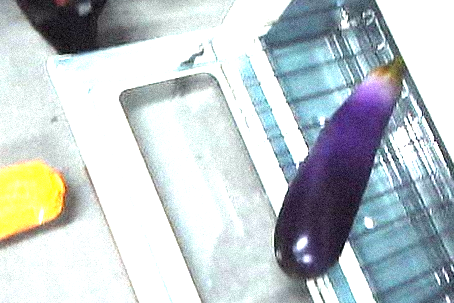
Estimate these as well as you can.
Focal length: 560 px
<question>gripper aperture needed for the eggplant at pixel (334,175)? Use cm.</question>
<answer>About 4.6 centimetres across.</answer>
